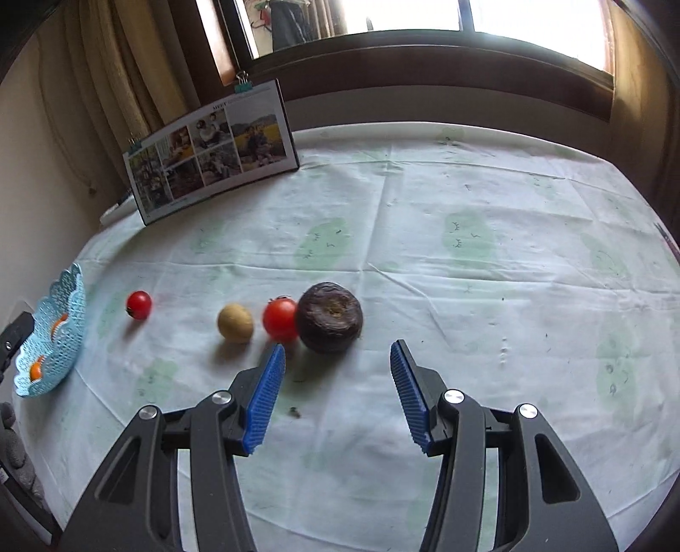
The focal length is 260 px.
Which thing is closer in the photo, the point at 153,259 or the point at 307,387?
the point at 307,387

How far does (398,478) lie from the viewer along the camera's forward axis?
9.7 cm

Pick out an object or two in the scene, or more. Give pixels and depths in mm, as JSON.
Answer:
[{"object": "tomato", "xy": [139, 304], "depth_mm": 196}, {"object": "dark round fruit", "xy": [330, 316], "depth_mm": 141}, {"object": "tan fruit", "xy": [235, 323], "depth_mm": 159}]

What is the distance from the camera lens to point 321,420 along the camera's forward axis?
0.412 feet

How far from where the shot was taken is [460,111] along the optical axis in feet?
1.650

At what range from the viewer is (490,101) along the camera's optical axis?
458 millimetres

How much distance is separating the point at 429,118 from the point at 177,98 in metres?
0.754

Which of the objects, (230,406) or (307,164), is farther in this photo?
(307,164)

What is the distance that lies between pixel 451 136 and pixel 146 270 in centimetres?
46.0

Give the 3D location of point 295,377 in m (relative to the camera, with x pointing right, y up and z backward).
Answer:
(-0.025, -0.058, -0.146)

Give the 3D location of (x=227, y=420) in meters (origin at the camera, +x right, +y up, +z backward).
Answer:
(-0.034, -0.044, -0.067)

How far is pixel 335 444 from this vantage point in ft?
0.378

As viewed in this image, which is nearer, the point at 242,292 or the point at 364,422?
the point at 364,422

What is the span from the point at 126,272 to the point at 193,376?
23.8 cm

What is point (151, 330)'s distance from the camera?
0.633 feet

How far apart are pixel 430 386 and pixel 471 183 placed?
0.794 ft

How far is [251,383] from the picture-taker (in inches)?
3.36

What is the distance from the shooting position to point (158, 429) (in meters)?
0.055
